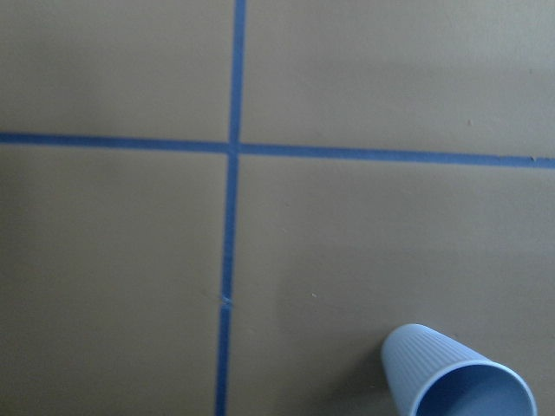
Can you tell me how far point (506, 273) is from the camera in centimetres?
36.2

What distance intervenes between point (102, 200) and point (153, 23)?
6.10 inches

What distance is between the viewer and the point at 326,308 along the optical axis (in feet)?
1.165

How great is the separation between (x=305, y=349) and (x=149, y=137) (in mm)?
228

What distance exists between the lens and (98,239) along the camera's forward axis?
1.124 ft

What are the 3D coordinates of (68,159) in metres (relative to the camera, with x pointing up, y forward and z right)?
(0.042, 0.339, -0.176)

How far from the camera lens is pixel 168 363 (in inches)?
13.79

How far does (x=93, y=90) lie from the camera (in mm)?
337

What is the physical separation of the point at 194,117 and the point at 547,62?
315 millimetres

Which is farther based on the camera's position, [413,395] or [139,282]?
[139,282]

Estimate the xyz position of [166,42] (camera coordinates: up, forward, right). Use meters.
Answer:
(0.142, 0.339, -0.094)

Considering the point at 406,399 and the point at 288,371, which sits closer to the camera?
the point at 406,399

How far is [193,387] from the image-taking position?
13.86 inches

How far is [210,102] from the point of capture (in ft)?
1.124

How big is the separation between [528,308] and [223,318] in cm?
27.5

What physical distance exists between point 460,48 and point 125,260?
1.125 feet

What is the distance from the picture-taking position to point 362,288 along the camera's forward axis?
1.169 ft

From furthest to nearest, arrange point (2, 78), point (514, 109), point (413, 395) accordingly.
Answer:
point (514, 109), point (2, 78), point (413, 395)

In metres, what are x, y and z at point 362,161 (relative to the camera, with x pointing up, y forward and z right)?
(0.042, 0.351, 0.074)

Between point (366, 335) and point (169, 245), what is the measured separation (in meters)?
0.190

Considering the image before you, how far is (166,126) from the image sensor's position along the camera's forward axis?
0.342 meters

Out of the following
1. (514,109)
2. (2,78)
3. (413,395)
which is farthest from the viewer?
(514,109)

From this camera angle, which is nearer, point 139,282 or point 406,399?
point 406,399
